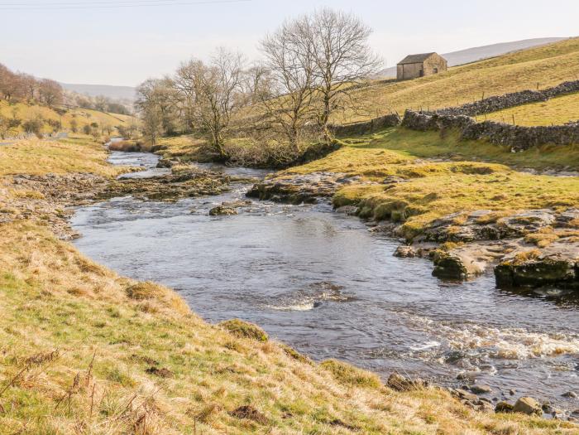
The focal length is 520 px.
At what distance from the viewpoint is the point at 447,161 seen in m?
45.0

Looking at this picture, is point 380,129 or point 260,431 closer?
point 260,431

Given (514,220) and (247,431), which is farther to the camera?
(514,220)

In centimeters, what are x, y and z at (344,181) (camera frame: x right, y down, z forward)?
(456, -295, 4297)

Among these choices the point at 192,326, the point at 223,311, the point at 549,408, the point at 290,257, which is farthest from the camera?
the point at 290,257

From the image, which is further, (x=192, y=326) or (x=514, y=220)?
(x=514, y=220)

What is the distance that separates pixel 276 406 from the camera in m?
9.02

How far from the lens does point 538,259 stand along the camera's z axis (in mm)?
19484

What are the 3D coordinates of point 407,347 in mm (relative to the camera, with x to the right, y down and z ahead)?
(3234, 3563, 14219)

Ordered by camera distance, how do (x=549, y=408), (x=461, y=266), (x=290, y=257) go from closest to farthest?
(x=549, y=408), (x=461, y=266), (x=290, y=257)

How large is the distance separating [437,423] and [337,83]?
55.5m

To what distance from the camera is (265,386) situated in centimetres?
988

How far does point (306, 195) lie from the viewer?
136 feet

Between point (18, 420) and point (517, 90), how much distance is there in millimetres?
66822

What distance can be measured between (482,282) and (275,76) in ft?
148

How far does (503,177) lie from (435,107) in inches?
1390

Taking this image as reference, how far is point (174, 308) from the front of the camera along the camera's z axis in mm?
15375

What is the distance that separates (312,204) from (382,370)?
89.5ft

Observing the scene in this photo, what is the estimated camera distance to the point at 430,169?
137 ft

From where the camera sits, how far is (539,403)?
11.1m

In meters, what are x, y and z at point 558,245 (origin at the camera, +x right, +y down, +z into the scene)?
(10.67, 1.11, 20.55)

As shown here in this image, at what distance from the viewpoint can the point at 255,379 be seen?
33.4 feet

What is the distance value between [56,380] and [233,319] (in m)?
7.79
